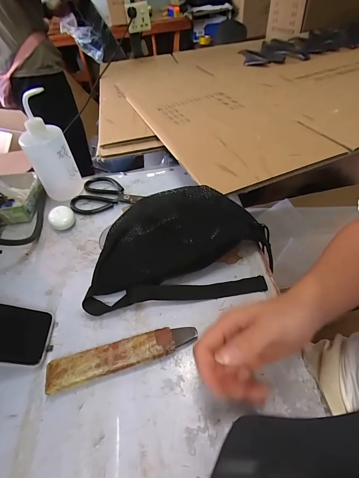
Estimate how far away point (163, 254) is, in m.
0.368
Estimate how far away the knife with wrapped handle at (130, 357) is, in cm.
34.6
